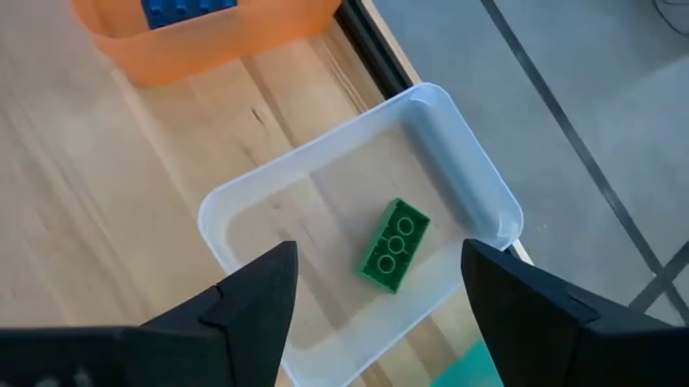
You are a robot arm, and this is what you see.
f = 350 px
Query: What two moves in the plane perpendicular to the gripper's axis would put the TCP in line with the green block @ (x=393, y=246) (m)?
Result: right by 0.022 metres, down by 0.073 metres
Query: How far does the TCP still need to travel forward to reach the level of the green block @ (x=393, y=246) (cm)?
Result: 13.6 centimetres
